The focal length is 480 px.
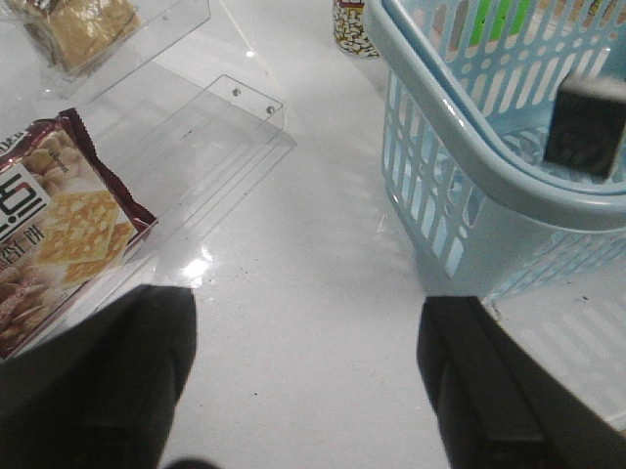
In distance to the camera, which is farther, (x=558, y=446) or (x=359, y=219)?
(x=359, y=219)

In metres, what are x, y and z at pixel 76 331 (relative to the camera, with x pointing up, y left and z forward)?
(-0.021, 0.042, 0.085)

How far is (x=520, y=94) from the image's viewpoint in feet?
1.527

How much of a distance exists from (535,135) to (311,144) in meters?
0.226

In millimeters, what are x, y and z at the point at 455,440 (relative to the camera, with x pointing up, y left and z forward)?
(-39, -24, 83)

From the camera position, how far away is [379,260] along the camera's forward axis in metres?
0.410

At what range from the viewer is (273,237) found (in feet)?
1.382

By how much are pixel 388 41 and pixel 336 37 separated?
304 mm

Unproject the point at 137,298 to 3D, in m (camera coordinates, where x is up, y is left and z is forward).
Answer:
(-0.018, 0.037, 0.102)

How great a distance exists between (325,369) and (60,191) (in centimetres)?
22.4

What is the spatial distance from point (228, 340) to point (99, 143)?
25.2cm

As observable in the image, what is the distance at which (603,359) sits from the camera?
36.3cm

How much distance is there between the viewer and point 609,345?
0.369 metres

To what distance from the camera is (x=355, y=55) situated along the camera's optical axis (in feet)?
1.865

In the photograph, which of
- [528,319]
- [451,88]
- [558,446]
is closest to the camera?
[558,446]

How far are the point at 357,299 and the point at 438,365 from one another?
0.298 meters

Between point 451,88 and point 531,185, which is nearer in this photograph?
point 531,185

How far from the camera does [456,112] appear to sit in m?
0.249

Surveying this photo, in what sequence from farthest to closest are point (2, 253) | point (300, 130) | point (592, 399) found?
1. point (300, 130)
2. point (592, 399)
3. point (2, 253)

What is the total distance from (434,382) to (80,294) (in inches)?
13.16

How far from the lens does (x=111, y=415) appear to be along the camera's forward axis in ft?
0.241

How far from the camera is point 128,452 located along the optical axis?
73 mm

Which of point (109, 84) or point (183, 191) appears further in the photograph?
point (183, 191)
